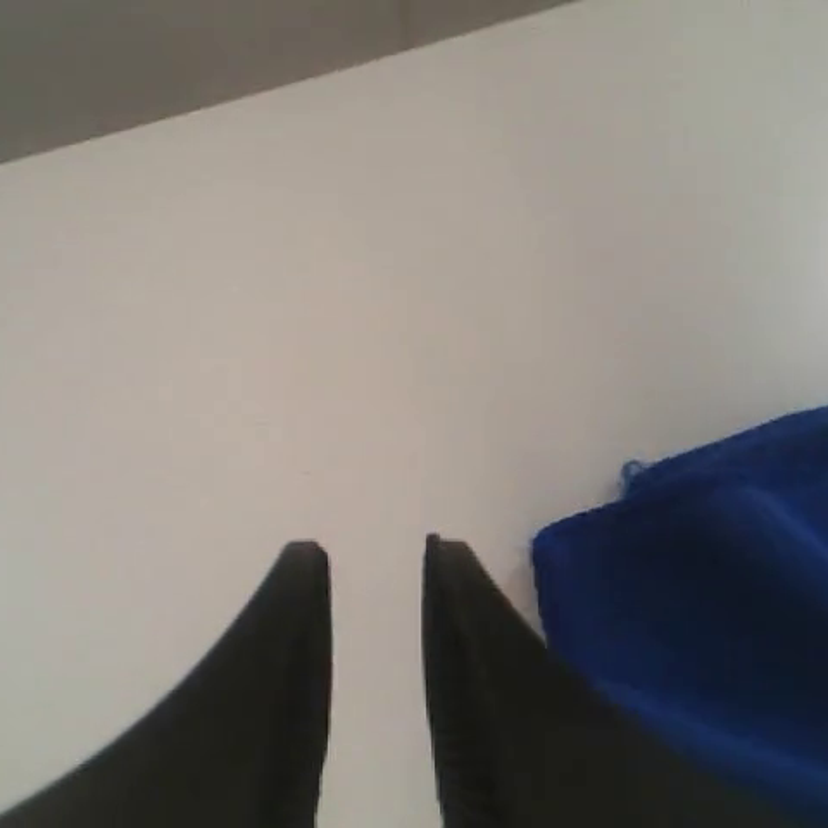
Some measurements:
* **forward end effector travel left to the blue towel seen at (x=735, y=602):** 9.2 centimetres
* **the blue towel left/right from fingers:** 9.8 centimetres to the right
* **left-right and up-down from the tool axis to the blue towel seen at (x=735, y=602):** 9.8 centimetres to the right, then 6.5 centimetres down
